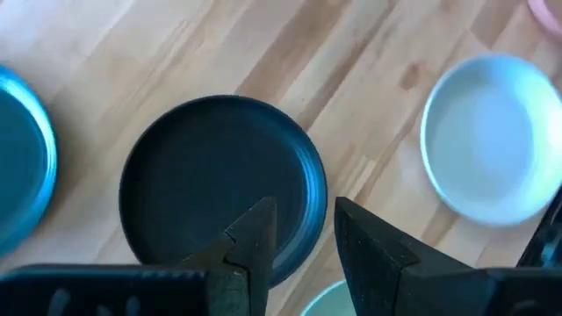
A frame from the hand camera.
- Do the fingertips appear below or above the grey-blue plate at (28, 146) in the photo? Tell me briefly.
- In the photo, the fingertips are below the grey-blue plate at (28, 146).
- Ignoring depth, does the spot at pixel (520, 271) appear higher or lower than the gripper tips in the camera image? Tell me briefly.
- In the camera image, the spot at pixel (520, 271) appears lower than the gripper tips.
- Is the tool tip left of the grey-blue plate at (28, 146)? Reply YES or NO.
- NO
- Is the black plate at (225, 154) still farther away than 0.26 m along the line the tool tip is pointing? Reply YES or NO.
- NO
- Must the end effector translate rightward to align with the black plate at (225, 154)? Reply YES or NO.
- NO
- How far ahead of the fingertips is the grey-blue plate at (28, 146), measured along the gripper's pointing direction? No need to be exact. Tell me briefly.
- 0.15 m forward.
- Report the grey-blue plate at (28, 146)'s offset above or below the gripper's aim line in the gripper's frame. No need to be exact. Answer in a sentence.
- The gripper should go 0.02 m down.
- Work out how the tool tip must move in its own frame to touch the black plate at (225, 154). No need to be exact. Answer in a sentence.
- It's 0.07 m left, 0.04 m down and 0.18 m forward in the gripper's frame.
